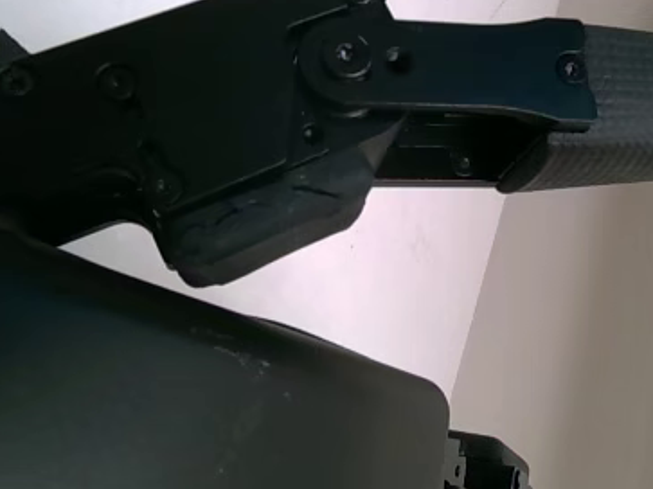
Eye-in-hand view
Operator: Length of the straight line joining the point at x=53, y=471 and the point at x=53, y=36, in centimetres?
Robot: about 15.8 centimeters
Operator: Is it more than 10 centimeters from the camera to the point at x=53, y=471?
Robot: no
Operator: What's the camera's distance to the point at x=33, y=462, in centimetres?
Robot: about 5.8 centimeters
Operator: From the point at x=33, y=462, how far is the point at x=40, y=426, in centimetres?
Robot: about 0.3 centimeters
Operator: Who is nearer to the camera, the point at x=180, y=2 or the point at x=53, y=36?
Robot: the point at x=53, y=36
